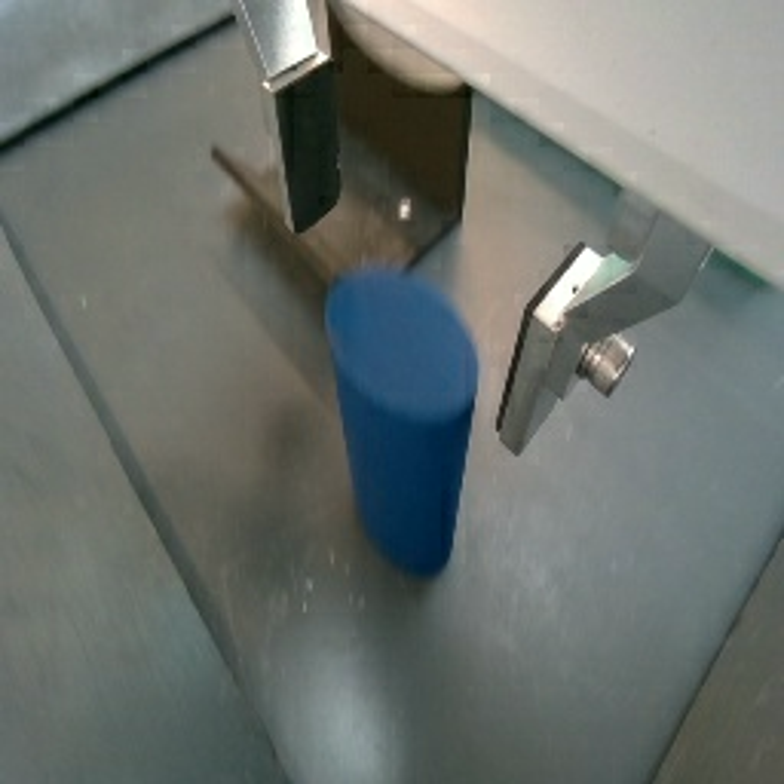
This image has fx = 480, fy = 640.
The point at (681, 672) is 0.0 cm above the table.
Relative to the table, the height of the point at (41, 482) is 3.7 cm.
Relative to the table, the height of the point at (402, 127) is 3.3 cm.
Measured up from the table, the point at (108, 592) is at 3.3 cm.
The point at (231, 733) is 2.0 cm above the table.
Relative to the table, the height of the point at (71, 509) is 3.3 cm.
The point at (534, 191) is 0.0 cm above the table.
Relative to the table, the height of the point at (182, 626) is 1.9 cm.
